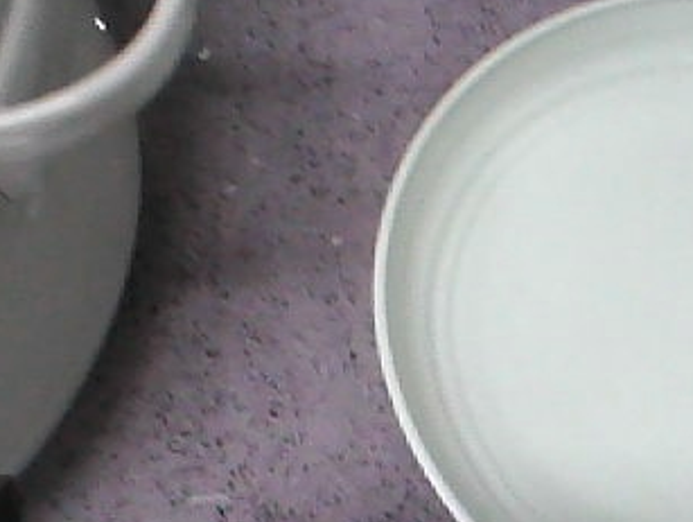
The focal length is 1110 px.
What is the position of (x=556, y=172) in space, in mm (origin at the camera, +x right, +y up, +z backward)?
(62, 26, -329)

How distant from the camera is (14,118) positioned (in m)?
0.21

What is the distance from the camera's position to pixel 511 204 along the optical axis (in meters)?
0.33

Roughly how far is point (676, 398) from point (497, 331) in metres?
0.05

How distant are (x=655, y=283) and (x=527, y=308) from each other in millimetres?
37

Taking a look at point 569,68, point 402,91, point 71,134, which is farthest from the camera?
point 402,91

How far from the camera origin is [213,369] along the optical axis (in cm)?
31.7

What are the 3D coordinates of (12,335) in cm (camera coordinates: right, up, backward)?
(-7.3, -1.6, -24.9)

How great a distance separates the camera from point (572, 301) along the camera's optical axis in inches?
12.31

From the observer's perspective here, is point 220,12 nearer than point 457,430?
No

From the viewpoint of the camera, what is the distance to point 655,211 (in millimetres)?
324

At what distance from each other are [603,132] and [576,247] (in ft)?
0.13

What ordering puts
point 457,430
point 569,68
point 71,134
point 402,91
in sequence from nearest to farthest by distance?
point 71,134 < point 457,430 < point 569,68 < point 402,91

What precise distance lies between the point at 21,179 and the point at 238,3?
0.17 meters

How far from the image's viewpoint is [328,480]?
299mm

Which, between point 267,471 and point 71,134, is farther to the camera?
point 267,471

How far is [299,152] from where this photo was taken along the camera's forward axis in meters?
0.35

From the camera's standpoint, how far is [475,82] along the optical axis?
323 mm

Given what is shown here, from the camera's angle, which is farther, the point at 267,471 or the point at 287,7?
the point at 287,7

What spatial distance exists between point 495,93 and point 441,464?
0.11 m

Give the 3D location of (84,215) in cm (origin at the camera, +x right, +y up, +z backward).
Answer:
(-6.1, 1.0, -26.6)

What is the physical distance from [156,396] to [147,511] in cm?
3.3

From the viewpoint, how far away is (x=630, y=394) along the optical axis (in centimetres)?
29.9
